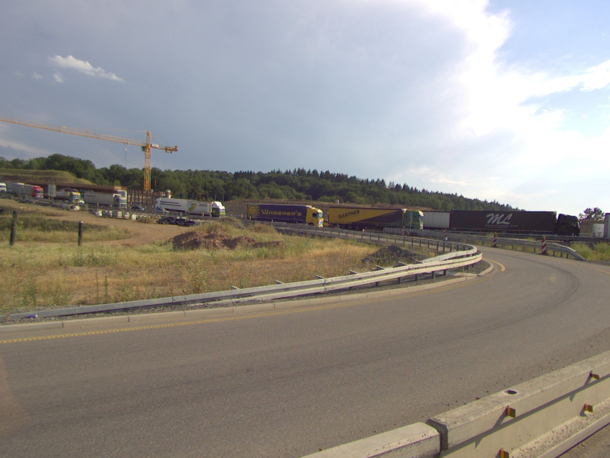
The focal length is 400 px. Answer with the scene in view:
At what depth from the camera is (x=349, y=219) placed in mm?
72969

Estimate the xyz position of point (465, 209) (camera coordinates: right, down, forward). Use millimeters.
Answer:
(24524, -2891, 63919)

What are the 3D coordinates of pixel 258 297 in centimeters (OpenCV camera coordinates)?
(-104, 145, 880)

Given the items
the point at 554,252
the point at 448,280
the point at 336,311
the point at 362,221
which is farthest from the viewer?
the point at 362,221

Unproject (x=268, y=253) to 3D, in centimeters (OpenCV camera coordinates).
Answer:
(-213, 137, 2294)

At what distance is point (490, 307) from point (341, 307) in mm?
3277

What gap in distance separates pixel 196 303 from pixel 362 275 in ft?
17.5

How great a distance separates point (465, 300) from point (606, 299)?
3.75m

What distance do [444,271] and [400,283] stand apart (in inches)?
209

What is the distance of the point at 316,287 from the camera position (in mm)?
10024

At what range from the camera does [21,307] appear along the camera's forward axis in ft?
22.1

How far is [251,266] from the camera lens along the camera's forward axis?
1681cm

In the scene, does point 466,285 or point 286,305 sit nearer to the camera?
point 286,305

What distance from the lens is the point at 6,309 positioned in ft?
21.4

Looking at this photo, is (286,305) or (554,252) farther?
(554,252)

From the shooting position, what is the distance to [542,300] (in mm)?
10283

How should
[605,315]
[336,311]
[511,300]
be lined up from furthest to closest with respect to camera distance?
1. [511,300]
2. [605,315]
3. [336,311]

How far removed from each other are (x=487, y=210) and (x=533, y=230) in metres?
7.03

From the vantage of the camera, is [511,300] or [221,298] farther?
[511,300]

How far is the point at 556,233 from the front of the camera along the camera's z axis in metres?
56.1

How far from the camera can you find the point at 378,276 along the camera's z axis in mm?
11976

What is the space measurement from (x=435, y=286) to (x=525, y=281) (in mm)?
4152

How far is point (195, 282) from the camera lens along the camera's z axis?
10081 millimetres
